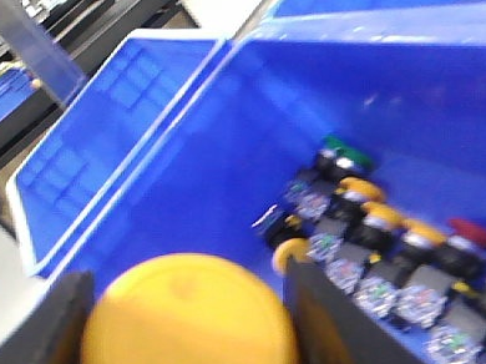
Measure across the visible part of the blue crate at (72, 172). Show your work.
Physical span: about 32.8 cm
Edges: (19, 240), (187, 31)
Span in pixels = sqrt((187 - 19)^2 + (240 - 31)^2) = 268 px
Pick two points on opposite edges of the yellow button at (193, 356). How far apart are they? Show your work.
Physical span: about 3.5 cm
Edges: (81, 356), (297, 356)
Span in pixels = 297 - 81 = 216 px
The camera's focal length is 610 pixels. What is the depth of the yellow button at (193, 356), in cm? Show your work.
Distance from the camera = focal length * physical span / span in pixels = 610 * 3.5 / 216 = 9.9 cm
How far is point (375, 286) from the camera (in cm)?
45.3
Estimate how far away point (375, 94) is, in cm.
47.9
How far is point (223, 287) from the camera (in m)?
0.112
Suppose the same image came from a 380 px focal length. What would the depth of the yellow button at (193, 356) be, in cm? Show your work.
Distance from the camera = focal length * physical span / span in pixels = 380 * 3.5 / 216 = 6.2 cm
